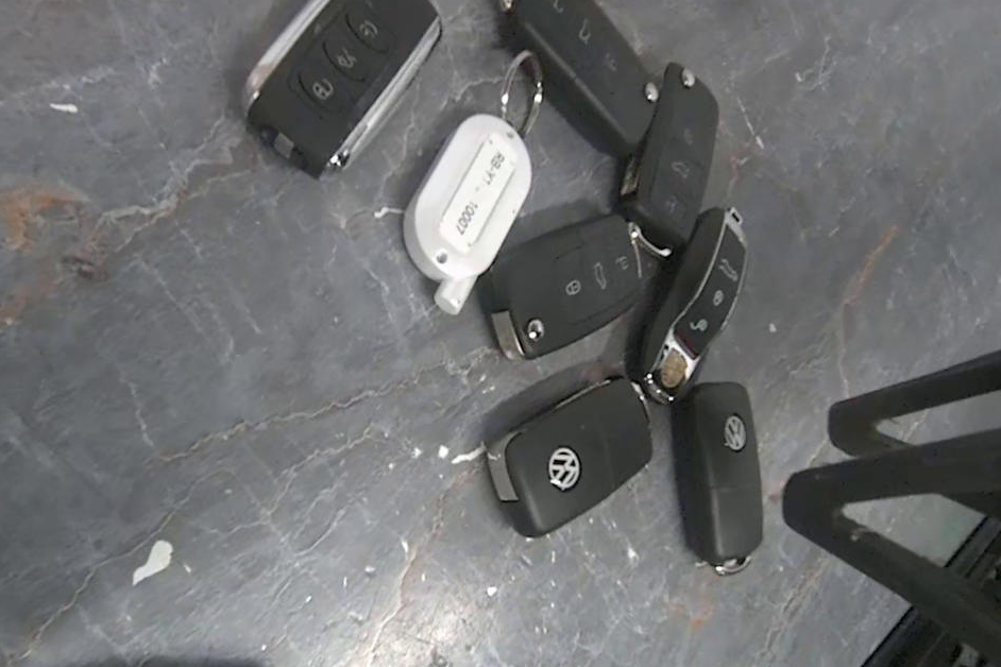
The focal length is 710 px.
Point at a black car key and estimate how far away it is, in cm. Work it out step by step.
Location: (576, 451)
Opposite edges: (548, 410), (601, 501)
Size in pixels = sqrt((601 - 548)**2 + (501 - 410)**2) = 105 px
True size ~ 3.3 cm
Depth = focal length * true size / size in pixels = 710 * 3.3 / 105 = 22.3 cm
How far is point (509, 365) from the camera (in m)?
0.237
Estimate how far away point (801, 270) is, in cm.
32.9
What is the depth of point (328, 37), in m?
0.189
